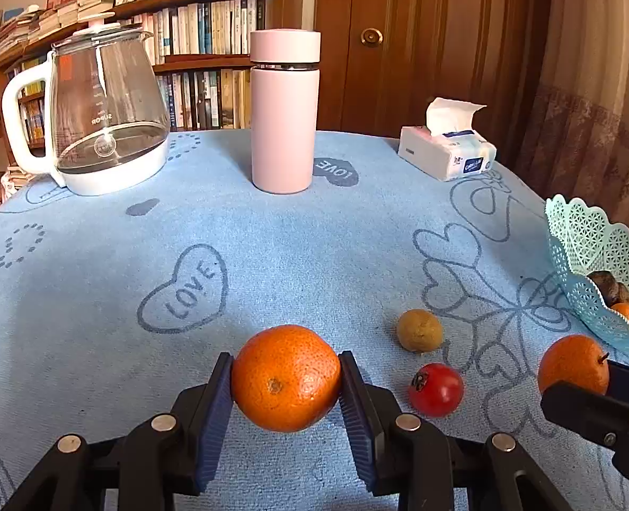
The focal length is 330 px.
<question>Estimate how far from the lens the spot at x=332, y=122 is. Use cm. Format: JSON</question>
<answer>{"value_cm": 114.1}</answer>
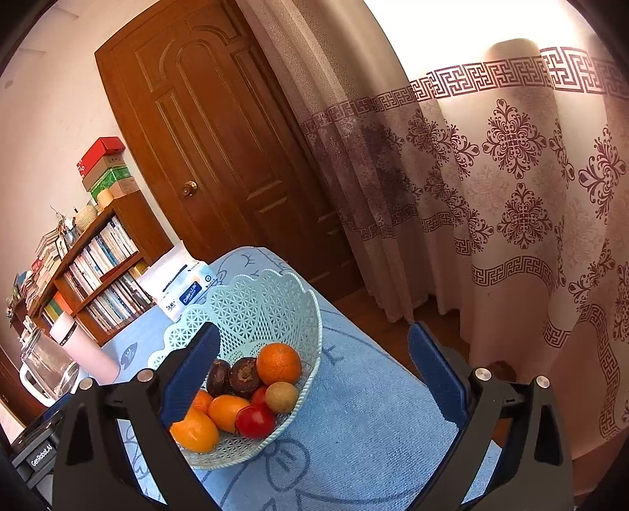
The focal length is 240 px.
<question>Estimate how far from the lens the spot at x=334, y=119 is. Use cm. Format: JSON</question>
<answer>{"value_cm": 62.1}</answer>
